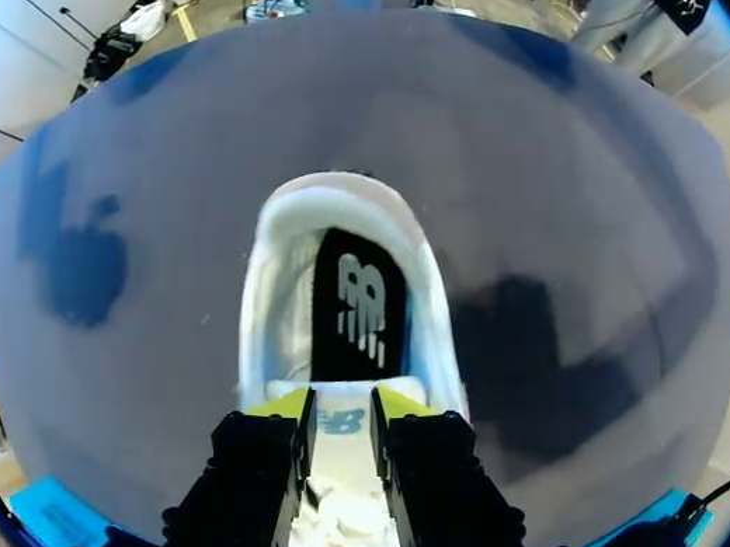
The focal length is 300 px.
**Question:** Please report the distance between the lens and point (347, 63). I need it in cm.
**Answer:** About 20.9 cm from the camera.

**Question:** Q: distance between the soft white tongue at (343, 439) and the flat black insole at (354, 310) (cm)?
**Answer:** 6.8 cm

**Question:** how far between point (445, 317) and point (347, 63)
I need it in cm.
**Answer:** It comes to 22.4 cm.

**Question:** Does the soft white tongue at (343, 439) lie beyond 7.2 cm of the camera? Yes or no?
**Answer:** yes

**Question:** Which is the far one, the flat black insole at (354, 310) or point (445, 317)?
**Answer:** I think the flat black insole at (354, 310).

**Question:** Looking at this photo, what's the depth of point (402, 341) (cm)?
**Answer:** I'd say 14.7 cm.

**Question:** Is the camera more than 14 cm away from point (143, 487)? Yes or no?
**Answer:** yes

**Question:** Point (570, 383) — depth (cm)?
**Answer:** Looks like 19.3 cm.

